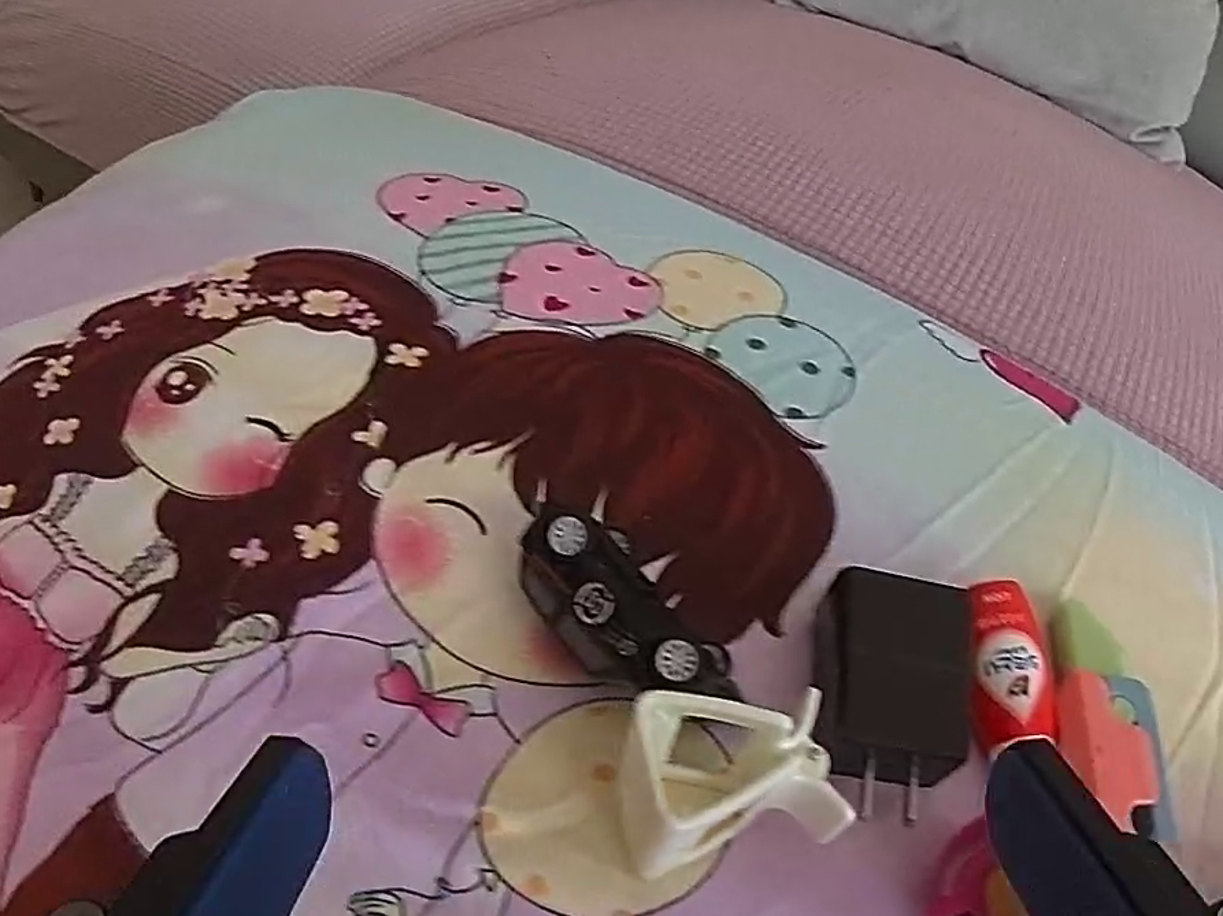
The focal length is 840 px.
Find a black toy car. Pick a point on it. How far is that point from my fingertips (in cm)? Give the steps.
Where the fingertips would meet: at (650, 733), depth ~ 13.1 cm
Black toy car: at (584, 575), depth ~ 21.4 cm
Forward = object depth - fingertip depth = 21.4 - 13.1 = 8.3 cm
Right of the fingertips ~ -1.7 cm
Down from the fingertips ~ -1.9 cm
Straight-line distance = sqrt(forward**2 + right**2 + down**2) = sqrt(8.3**2 + (-1.7)**2 + (-1.9)**2) = 8.7 cm
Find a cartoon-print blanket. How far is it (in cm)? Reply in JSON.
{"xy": [188, 477], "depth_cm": 23.8}
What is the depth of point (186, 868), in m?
0.075
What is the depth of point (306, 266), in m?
0.304
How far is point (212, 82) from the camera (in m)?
0.554
